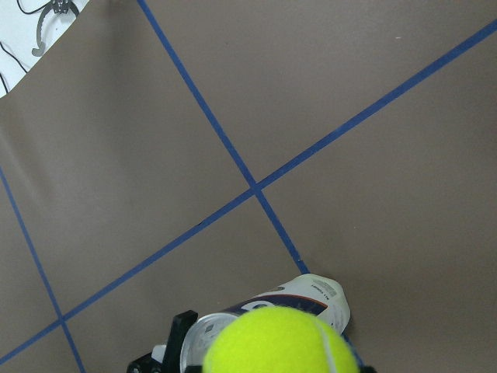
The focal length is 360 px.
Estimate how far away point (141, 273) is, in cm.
52.5
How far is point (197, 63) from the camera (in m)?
0.497
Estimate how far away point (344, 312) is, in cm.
37.7
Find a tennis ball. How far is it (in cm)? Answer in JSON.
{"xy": [272, 339], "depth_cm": 13.3}
